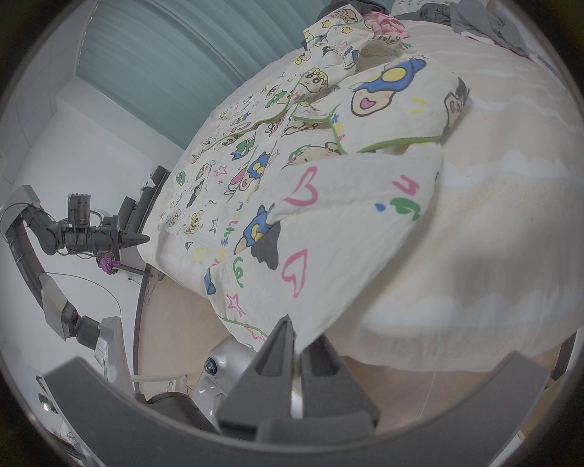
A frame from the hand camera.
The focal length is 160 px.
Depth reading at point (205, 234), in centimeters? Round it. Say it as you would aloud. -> Eighteen centimetres
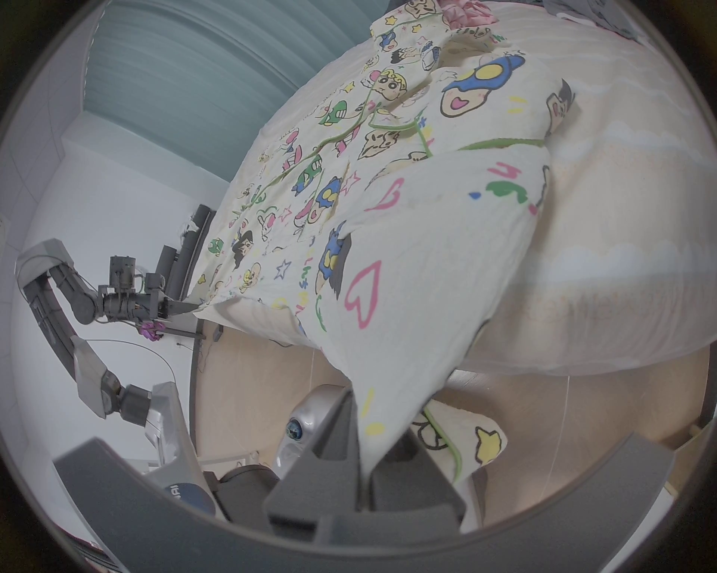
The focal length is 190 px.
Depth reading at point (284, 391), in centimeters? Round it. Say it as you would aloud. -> Seventy-nine centimetres
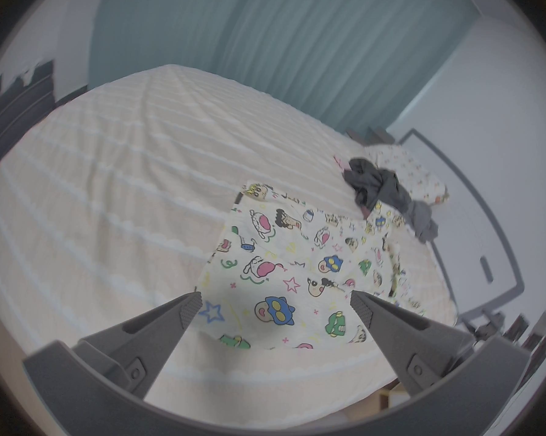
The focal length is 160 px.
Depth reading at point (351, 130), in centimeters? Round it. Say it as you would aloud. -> One hundred forty-two centimetres
